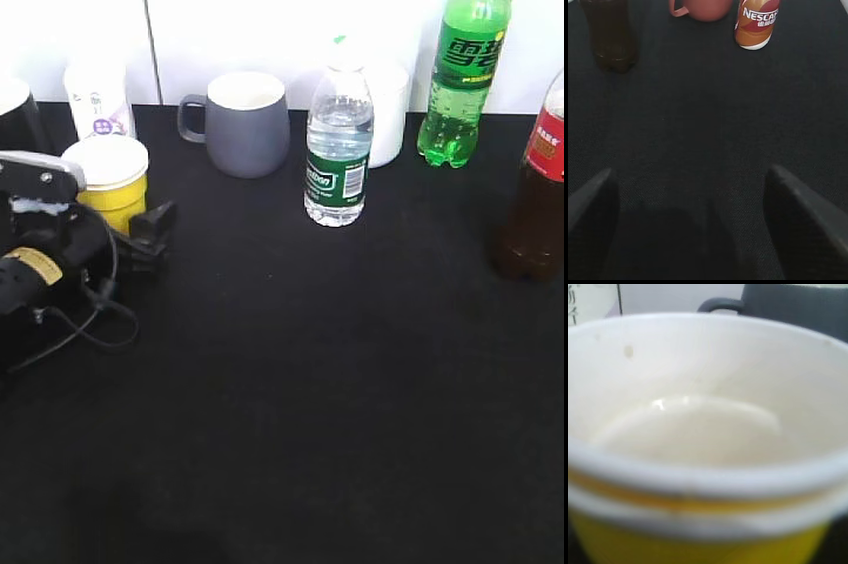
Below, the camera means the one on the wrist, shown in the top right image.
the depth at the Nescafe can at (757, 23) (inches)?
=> 13.7
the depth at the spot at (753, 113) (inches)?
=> 12.7
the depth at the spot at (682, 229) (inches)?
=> 9.7
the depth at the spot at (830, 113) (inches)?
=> 13.0
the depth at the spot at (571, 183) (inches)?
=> 10.2
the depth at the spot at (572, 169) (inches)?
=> 10.5
